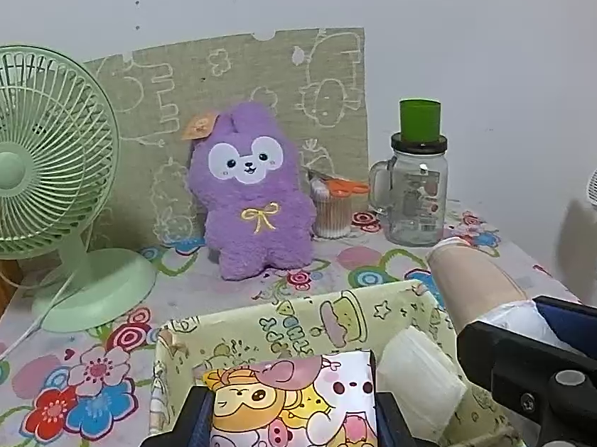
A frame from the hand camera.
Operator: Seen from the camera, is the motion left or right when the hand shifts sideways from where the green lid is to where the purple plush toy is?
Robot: left
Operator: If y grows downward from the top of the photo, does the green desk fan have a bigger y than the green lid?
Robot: yes
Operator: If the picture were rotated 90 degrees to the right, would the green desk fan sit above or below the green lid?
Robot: above
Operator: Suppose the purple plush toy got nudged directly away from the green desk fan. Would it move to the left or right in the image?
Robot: right
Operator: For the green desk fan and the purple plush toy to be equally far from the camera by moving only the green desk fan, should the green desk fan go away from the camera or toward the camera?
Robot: away from the camera
